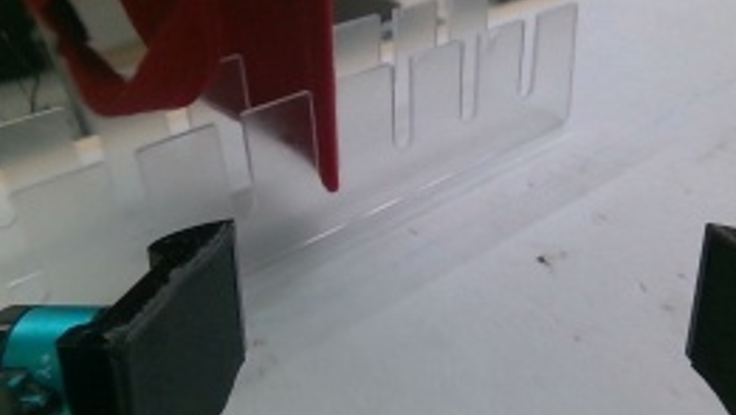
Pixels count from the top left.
The camera's distance to the point at x=432, y=128 comes out to 28.3 cm.
The camera is separated from the rack at x=415, y=103 by 27.1 cm.
The range from the camera to the point at x=303, y=213 is 26.3 cm.
Between the point at x=260, y=275 and the point at x=706, y=7, the one more in the foreground is the point at x=260, y=275.
Seen from the camera, the point at x=102, y=80 lies at a depth of 22.3 cm.
The picture puts the point at x=576, y=283 at a depth of 22.9 cm.
